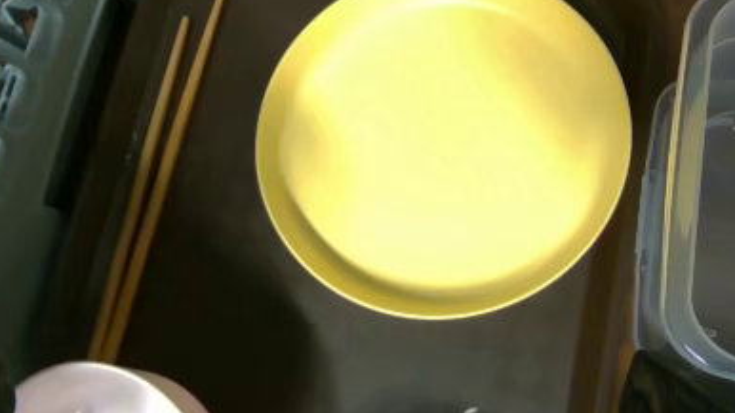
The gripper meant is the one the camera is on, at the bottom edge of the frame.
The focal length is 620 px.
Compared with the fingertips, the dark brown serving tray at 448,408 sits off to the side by 6.6 cm right.
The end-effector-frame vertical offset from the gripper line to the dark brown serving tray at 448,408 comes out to 15.1 cm down.
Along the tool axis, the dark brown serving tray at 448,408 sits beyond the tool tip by 15.0 cm.
